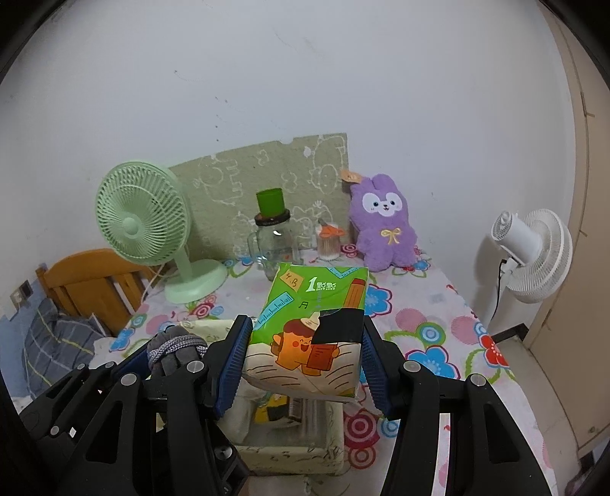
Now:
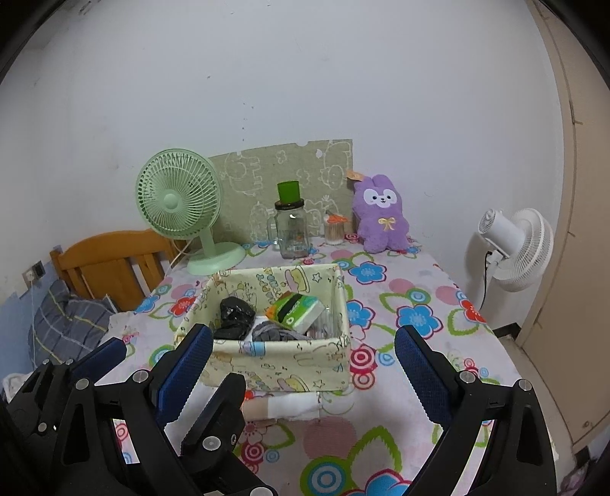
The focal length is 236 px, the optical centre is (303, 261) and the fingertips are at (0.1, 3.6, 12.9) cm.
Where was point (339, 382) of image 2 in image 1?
[330, 469]
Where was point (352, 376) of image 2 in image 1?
[349, 452]
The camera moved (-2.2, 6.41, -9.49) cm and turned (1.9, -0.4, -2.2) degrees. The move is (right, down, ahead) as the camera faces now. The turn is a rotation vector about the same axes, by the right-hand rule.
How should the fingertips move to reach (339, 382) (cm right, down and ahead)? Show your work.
Match in image 1: (330, 469)
Lens distortion: too large to triangulate
Depth ≈ 24.5 cm
Right of the camera ≈ 4.1 cm
Down from the camera ≈ 14.0 cm
Offset = (right, down, depth) − fingertips = (4.1, 14.0, 24.5) − (0.1, 3.6, 12.9) = (4.0, 10.4, 11.6) cm
Would closing now pinch that exact spot? no
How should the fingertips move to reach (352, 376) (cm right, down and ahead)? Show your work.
Match in image 1: (349, 452)
Lens distortion: too large to triangulate
Depth ≈ 27.7 cm
Right of the camera ≈ 6.5 cm
Down from the camera ≈ 15.1 cm
Offset = (right, down, depth) − fingertips = (6.5, 15.1, 27.7) − (0.1, 3.6, 12.9) = (6.4, 11.5, 14.8) cm
Would closing now pinch that exact spot? no
